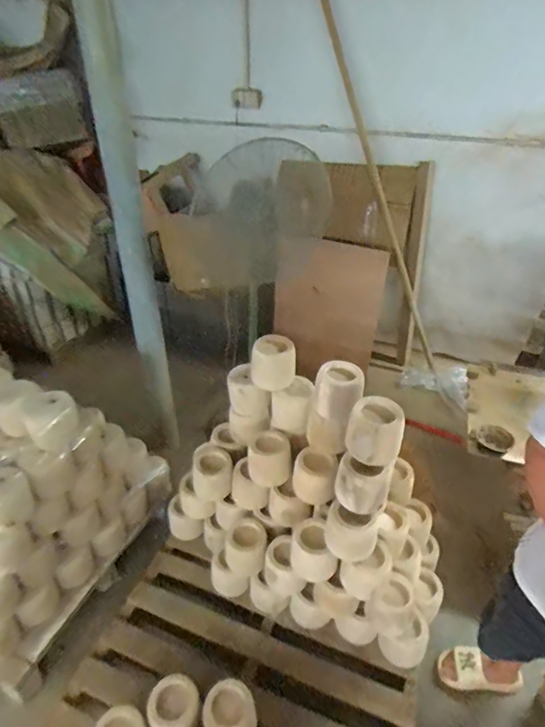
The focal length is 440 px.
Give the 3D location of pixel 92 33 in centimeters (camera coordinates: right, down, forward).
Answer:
(-51.1, -93.4, 125.9)

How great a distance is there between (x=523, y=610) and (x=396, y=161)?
74.69 inches

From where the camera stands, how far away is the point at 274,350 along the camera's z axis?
4.421 feet

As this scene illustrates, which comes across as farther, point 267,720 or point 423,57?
point 423,57

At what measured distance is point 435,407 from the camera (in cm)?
240.2

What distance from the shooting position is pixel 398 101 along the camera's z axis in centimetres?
201.2

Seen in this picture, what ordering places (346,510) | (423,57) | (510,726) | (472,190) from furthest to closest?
(472,190) → (423,57) → (510,726) → (346,510)

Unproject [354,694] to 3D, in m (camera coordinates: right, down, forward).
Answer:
(0.226, 0.913, 1.226)

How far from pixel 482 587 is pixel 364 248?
5.152ft

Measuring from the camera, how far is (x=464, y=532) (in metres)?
1.77

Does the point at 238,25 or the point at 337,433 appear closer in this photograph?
the point at 337,433

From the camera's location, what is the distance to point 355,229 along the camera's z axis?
2277 mm

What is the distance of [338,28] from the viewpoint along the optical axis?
1870mm

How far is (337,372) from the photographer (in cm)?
119.8

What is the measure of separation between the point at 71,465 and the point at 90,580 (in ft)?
1.32

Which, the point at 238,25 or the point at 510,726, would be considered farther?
the point at 238,25

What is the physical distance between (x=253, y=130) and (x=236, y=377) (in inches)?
65.52

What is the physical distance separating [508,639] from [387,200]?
6.104ft

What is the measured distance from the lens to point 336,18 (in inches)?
72.10

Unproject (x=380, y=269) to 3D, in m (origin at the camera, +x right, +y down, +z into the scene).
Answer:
(0.550, -0.481, 2.268)

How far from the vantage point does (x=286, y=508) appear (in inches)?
52.43

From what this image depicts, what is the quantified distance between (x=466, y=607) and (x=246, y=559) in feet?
2.98

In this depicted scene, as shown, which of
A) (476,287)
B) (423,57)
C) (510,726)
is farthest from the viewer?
(476,287)
